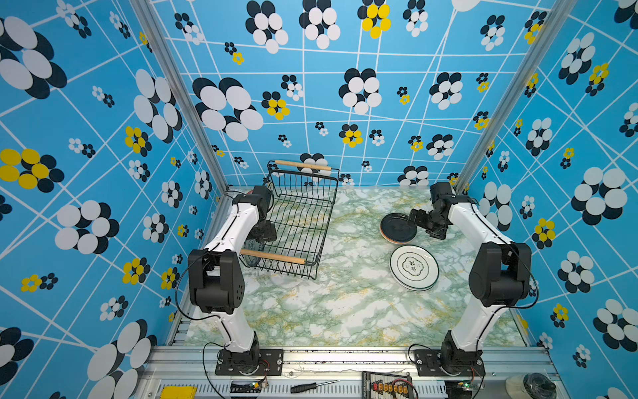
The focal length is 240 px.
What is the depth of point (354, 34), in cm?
77.2
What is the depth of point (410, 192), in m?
1.221
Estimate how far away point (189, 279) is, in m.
0.486
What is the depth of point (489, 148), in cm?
103.6
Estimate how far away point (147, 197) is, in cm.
74.3
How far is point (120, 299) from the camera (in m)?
0.657
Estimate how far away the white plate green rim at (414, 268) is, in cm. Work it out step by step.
Actual span: about 18.3 cm
Endpoints: (389, 268), (439, 268)
Span in pixels = 439 - 389 = 50 px
Distance from the camera = focal length * actual span / span in pixels = 240 * 18.3 / 50 = 87.8 cm
